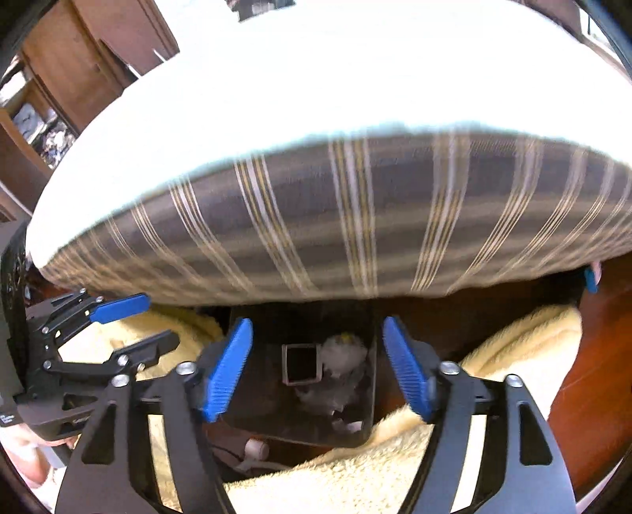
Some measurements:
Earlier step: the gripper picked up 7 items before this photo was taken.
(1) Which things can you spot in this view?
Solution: Plaid cushion-like surface, dark bin, pale yellow fabric, wooden floor, black gripper
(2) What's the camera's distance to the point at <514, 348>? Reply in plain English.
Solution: The camera is 10.4 inches from the point at <514, 348>.
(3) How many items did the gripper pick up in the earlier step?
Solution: The gripper picked up 7 items.
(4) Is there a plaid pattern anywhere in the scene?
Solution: Yes, the side of the large padded surface is plaid.
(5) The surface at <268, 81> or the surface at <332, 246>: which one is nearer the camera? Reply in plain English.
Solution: The surface at <268, 81> is nearer.
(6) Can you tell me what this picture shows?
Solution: A wide-angle view past a black gripper with blue tips shows a plaid-sided padded surface above a dark bin and pale yellow fabric on a reddish-brown wooden floor.
